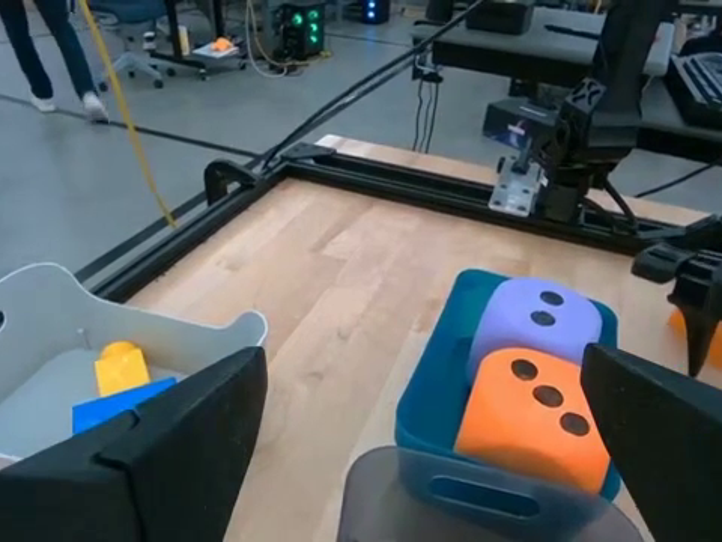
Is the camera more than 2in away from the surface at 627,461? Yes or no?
yes

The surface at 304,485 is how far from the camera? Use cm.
31.4cm

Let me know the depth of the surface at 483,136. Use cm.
323.1cm

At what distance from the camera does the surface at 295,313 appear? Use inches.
17.8in

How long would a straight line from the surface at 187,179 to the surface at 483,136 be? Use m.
1.891m

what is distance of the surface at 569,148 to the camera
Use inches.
21.1in

